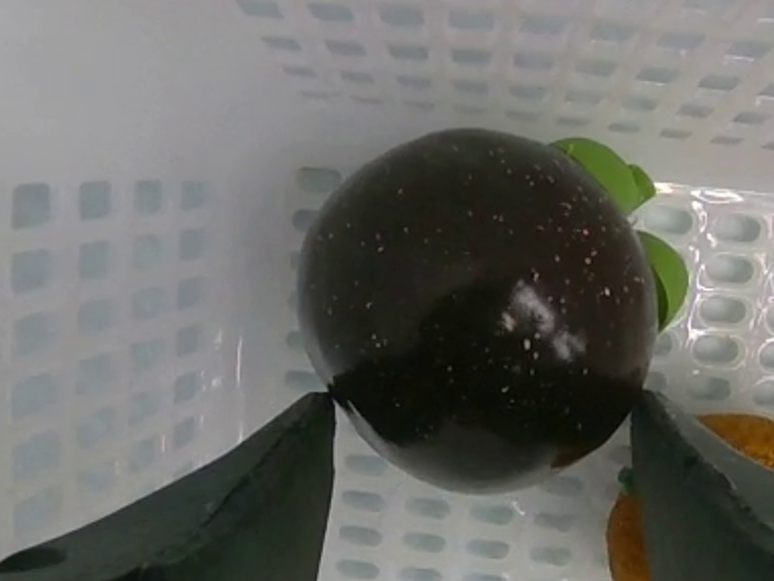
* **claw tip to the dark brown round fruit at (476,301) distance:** 0.036 m
